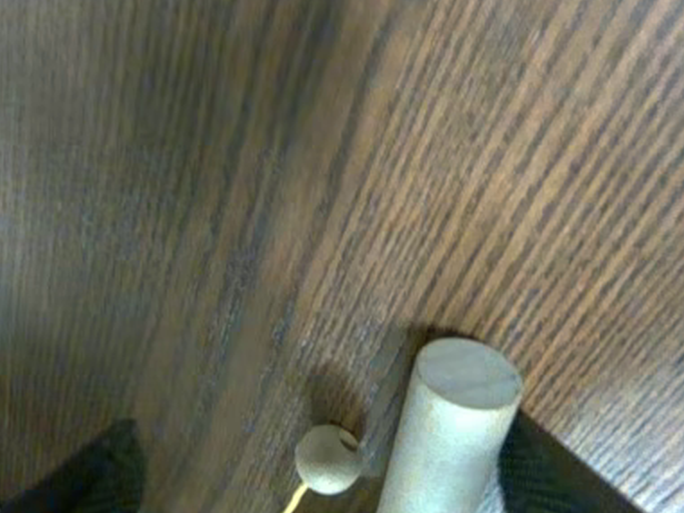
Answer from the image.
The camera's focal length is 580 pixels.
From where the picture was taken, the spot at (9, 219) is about 12.9 centimetres away.
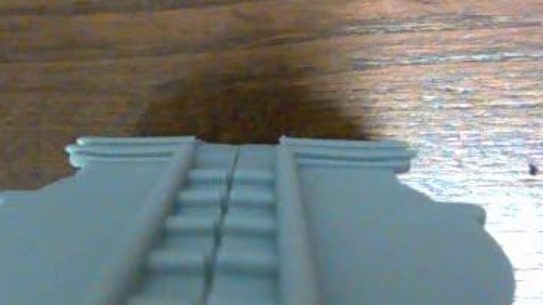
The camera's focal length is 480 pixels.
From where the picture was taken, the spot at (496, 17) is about 9.0 centimetres away.
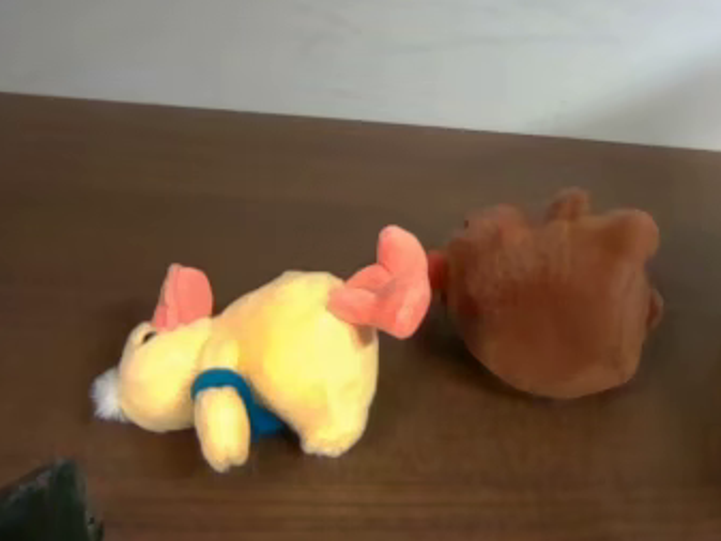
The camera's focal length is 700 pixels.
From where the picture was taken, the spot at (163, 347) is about 30.3 centimetres away.
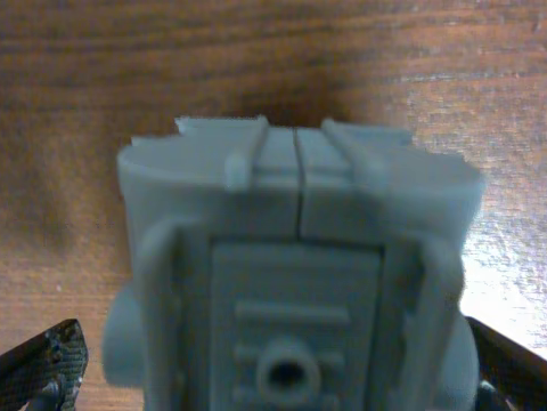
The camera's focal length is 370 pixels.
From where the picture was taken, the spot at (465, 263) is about 11.4 centimetres away.
